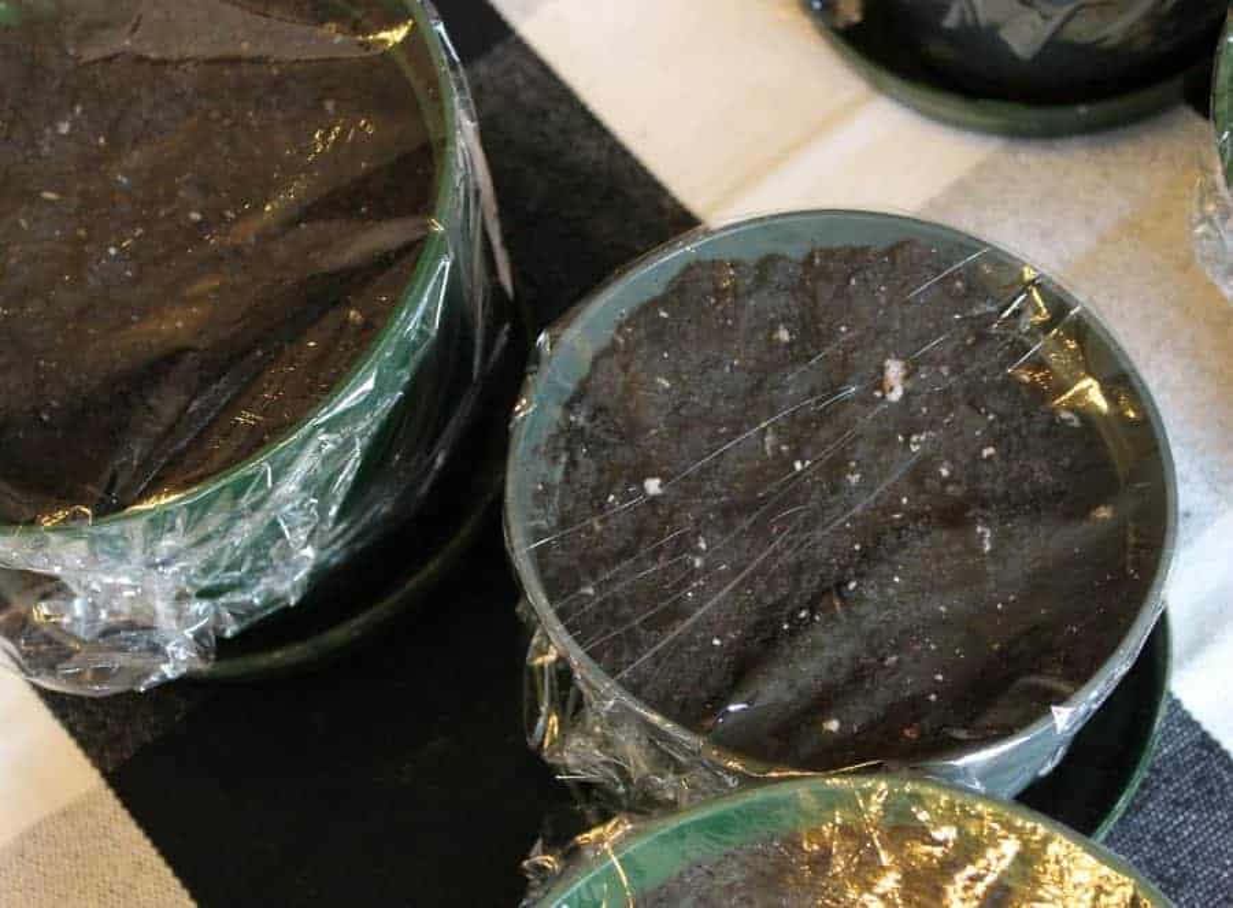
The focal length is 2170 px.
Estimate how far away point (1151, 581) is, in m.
0.465
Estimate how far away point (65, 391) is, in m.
0.496
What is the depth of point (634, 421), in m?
0.503
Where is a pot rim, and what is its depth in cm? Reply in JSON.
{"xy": [700, 740], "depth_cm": 44.8}
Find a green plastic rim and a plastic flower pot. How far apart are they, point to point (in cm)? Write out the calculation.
Green plastic rim: at (756, 243), depth ≈ 51.1 cm
Plastic flower pot: at (692, 753), depth ≈ 45.1 cm
Gap across the image ≈ 11.3 cm
Depth gap = 51.1 − 45.1 = 6.0 cm
Total distance = √(gap across the image² + depth gap²) = √(11.3² + 6.0²) = 12.8 cm
